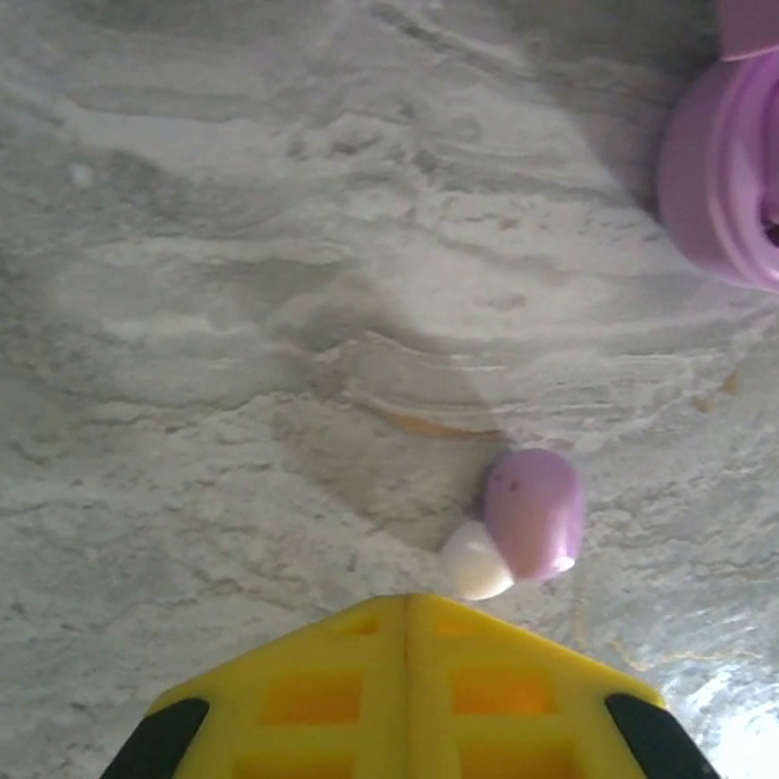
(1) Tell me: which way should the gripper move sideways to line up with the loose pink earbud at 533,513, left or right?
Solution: right
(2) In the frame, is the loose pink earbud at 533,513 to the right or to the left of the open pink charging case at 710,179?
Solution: left
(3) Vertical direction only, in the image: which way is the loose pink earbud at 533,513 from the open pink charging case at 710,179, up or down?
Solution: down
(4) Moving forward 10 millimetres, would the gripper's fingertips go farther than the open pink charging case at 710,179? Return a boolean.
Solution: false
